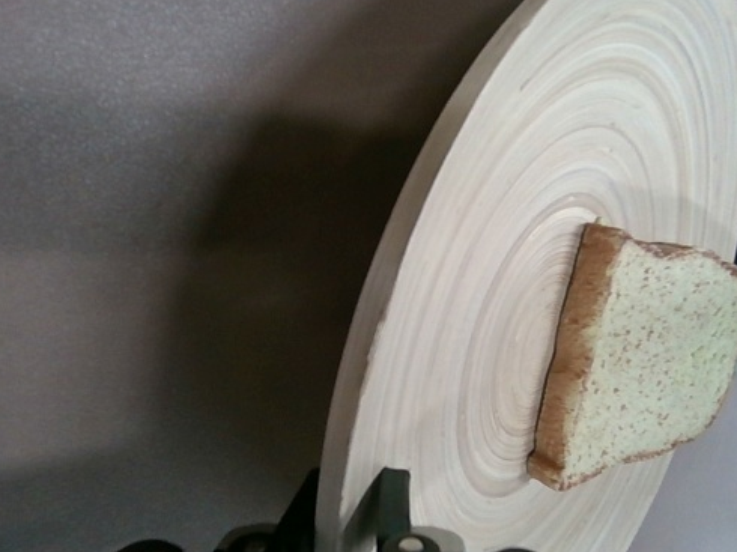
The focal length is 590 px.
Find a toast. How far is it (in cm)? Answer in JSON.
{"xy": [647, 352], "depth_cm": 25.4}
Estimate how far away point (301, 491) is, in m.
0.145
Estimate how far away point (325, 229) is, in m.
0.169
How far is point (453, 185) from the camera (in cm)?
13.3
